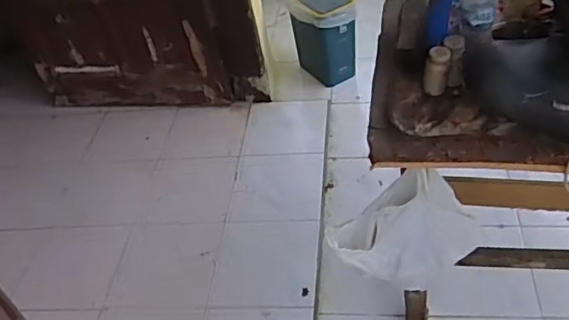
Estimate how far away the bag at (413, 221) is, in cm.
111.4
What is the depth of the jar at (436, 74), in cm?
101.9
